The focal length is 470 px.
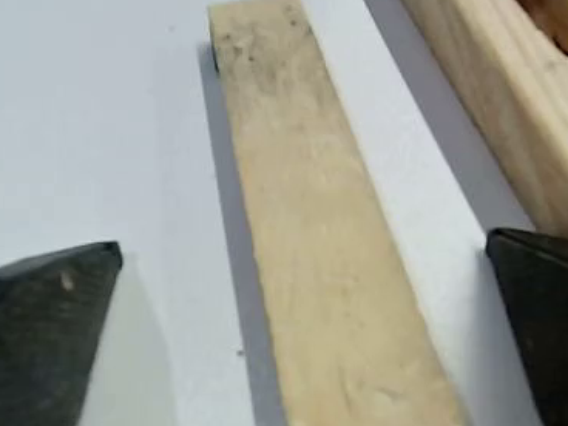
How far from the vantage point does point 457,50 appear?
0.125 meters

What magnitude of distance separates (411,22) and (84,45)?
10.2 cm

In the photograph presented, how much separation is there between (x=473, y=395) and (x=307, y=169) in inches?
2.14

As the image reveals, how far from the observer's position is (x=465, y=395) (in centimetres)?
8.9

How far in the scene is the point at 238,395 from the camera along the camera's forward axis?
0.092m

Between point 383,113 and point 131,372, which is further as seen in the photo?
point 383,113

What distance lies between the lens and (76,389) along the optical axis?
0.250 ft

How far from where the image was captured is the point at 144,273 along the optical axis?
0.344 ft

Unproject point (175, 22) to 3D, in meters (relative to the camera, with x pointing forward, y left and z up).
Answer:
(0.152, 0.035, 0.061)

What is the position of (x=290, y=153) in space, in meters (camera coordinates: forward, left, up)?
(0.100, -0.001, 0.013)

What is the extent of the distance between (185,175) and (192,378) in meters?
0.052

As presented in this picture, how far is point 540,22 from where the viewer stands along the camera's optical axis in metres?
0.132

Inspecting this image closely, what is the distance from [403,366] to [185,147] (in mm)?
81

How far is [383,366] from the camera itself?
75 mm

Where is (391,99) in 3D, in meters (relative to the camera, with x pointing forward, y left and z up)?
(0.133, -0.030, 0.031)

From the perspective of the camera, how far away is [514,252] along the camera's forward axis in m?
0.086

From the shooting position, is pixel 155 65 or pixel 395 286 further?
pixel 155 65

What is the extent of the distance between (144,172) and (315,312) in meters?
0.065

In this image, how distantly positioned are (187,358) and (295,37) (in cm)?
7.9

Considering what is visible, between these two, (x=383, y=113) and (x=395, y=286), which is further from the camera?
(x=383, y=113)

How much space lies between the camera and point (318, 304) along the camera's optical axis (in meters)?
0.082
